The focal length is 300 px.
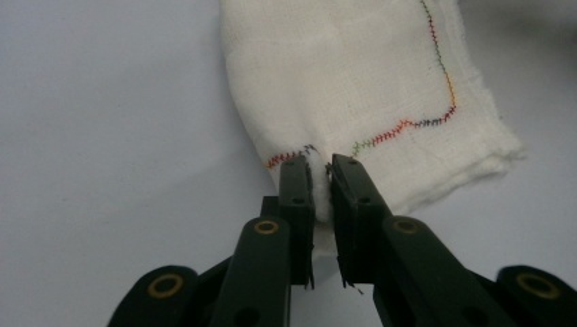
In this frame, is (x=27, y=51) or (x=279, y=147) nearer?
(x=279, y=147)

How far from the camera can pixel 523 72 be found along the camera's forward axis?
18.9 centimetres

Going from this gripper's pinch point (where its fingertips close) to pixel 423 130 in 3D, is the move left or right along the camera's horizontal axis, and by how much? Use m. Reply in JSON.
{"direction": "right", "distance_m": 0.053}

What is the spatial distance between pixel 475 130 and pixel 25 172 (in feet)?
0.668

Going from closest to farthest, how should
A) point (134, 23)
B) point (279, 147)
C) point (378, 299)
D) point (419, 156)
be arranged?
point (378, 299) → point (279, 147) → point (419, 156) → point (134, 23)

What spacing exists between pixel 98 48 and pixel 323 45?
0.110 metres

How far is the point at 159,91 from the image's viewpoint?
5.54 inches

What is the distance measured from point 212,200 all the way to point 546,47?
0.798ft

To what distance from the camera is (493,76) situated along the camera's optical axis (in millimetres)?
183

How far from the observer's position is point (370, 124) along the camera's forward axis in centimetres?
13.0

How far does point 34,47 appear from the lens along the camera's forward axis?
139 millimetres

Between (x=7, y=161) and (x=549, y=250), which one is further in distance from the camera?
(x=549, y=250)

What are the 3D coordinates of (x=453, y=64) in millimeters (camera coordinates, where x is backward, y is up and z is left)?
(-161, 54, -90)

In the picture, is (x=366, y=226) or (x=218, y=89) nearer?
(x=366, y=226)

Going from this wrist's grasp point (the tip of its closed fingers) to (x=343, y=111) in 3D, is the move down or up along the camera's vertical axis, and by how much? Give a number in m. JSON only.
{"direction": "up", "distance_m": 0.030}

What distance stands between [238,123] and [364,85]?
0.062 m

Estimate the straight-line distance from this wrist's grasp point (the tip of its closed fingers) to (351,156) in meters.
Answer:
0.020

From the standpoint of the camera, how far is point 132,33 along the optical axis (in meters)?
0.150

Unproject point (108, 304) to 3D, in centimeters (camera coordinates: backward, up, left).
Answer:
(-10.6, -5.1, 6.5)

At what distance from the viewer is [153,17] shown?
0.156 m

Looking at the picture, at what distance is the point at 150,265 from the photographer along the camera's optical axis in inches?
4.45

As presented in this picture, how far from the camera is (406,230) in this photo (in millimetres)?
68

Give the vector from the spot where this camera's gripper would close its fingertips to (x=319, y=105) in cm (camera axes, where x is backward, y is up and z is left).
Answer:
(-1.3, 3.2, -0.3)

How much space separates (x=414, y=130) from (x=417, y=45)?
56mm

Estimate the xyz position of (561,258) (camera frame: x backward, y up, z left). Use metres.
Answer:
(-0.144, -0.046, -0.134)

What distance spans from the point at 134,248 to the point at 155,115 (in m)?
0.060

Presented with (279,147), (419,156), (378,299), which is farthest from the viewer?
(419,156)
